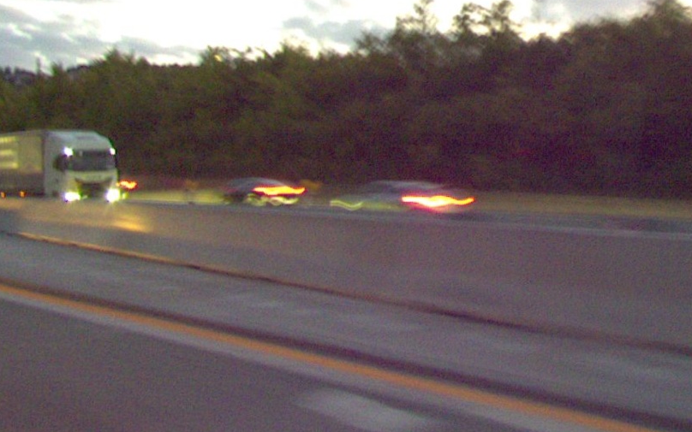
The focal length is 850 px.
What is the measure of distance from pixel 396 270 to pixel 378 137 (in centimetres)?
4632

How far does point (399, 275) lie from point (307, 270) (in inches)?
65.9

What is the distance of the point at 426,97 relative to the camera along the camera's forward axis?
57.3 metres

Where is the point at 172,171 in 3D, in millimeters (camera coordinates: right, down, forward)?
(-13384, -3516, 70746)

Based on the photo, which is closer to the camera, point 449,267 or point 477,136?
point 449,267

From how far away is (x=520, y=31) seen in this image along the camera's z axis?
59444 millimetres

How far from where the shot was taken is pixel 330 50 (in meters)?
67.4

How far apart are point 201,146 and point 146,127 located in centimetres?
1123

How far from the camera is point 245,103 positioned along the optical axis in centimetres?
7157

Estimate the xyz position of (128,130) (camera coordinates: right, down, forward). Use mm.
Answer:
(-19926, -7947, 84166)

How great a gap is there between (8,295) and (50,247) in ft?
22.1

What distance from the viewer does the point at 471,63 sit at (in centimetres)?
5471

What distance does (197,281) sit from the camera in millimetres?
11220

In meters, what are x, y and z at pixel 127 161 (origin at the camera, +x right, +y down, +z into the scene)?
(-18.82, -4.82, 79.31)

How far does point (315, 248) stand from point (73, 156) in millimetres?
37454

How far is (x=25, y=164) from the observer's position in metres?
46.5

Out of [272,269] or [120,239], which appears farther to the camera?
[120,239]

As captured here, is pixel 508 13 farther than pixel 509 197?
Yes

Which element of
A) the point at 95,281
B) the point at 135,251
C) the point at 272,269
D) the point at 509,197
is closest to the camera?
the point at 272,269

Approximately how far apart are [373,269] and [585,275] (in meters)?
2.81

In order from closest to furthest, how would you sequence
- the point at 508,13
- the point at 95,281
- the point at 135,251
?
the point at 95,281
the point at 135,251
the point at 508,13

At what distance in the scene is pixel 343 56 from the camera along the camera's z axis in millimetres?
75882

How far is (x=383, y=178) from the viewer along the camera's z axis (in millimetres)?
52358
